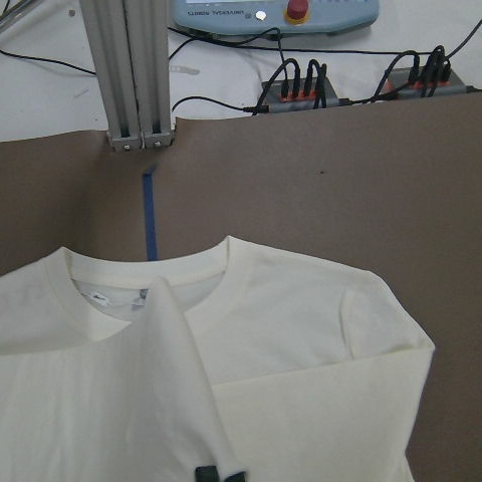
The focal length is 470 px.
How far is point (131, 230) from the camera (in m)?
0.47
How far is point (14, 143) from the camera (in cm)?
50.8
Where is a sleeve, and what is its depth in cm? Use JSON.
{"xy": [378, 325], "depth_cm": 43.5}
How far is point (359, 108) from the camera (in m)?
0.52
